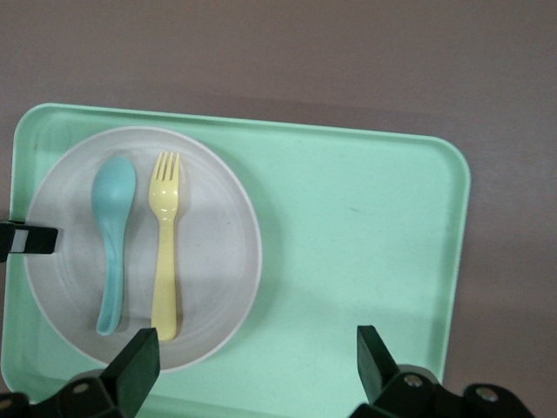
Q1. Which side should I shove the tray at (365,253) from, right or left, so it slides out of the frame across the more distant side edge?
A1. right

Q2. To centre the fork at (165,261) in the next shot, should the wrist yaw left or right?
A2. left

